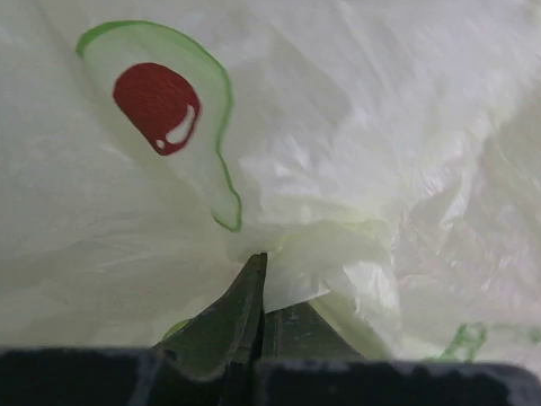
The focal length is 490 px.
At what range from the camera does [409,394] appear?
0.032m

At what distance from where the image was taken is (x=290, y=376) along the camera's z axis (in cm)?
3.3

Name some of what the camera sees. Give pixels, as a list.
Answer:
- bag (310, 256)

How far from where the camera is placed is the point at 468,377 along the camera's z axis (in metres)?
0.032

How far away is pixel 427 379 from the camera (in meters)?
0.032

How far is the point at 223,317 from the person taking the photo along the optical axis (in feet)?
0.308

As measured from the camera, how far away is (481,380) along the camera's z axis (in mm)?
32

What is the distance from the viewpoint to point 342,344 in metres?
0.082

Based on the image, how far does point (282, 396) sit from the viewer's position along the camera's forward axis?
0.032 metres

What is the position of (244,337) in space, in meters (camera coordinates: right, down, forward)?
(-0.004, 0.023, 0.085)

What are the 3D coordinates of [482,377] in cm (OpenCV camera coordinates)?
(1.5, 1.2, 3.2)
